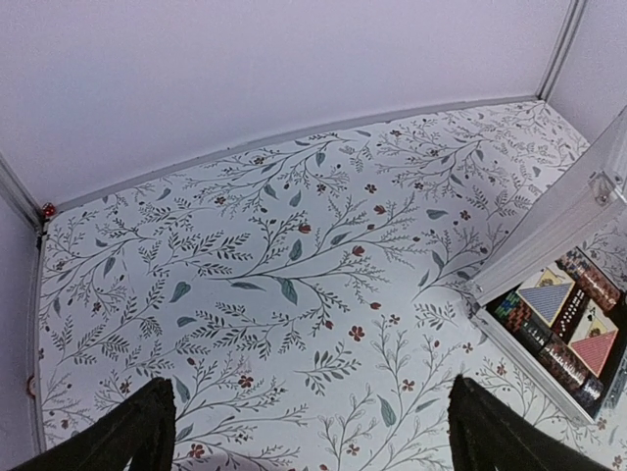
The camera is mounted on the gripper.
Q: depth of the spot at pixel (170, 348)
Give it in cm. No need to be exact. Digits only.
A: 33
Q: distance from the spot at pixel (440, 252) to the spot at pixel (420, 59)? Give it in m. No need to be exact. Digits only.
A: 0.36
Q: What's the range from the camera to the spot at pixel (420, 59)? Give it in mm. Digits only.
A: 526
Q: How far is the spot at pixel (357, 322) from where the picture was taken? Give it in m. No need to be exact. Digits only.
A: 0.35
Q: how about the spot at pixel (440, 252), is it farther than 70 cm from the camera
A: Nope.
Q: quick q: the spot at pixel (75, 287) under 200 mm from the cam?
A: Nope.
